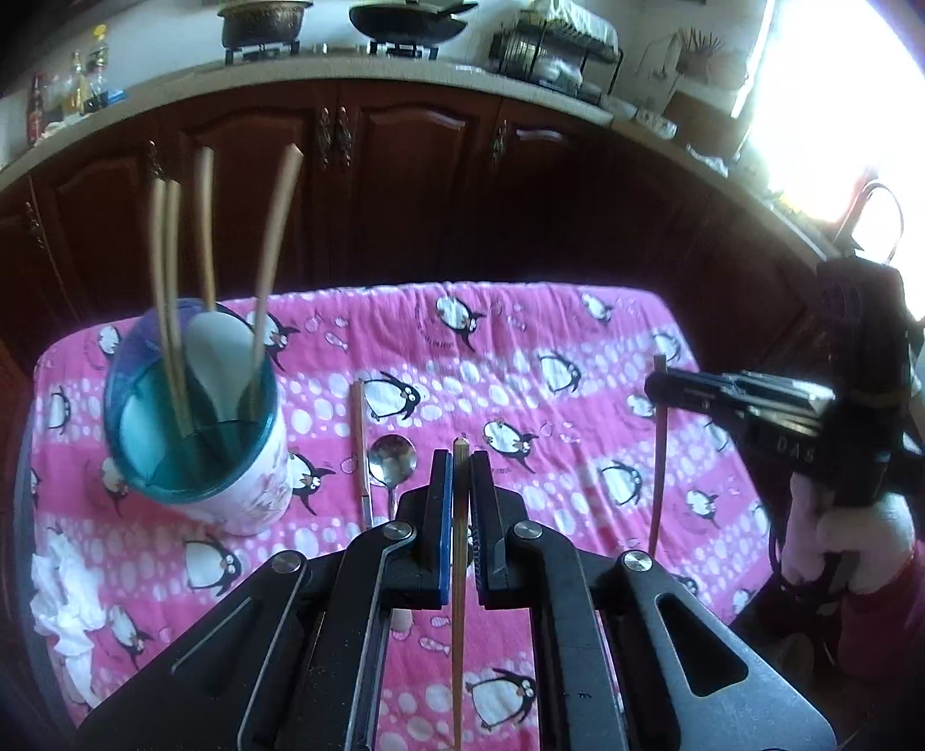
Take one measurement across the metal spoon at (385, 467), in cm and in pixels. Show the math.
Actual size ≈ 3.9 cm
Endpoints: (367, 457), (407, 481)
Size in the image = √((407 − 367)² + (481 − 457)²) = 47 px
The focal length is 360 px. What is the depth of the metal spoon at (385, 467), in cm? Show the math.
Distance from the camera = focal length × actual size / size in the image = 360 × 3.9 / 47 = 29.9 cm
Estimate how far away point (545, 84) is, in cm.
94.9
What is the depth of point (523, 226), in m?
1.058
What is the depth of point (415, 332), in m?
0.351
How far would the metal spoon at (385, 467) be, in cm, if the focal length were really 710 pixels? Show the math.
Distance from the camera = focal length × actual size / size in the image = 710 × 3.9 / 47 = 58.9 cm
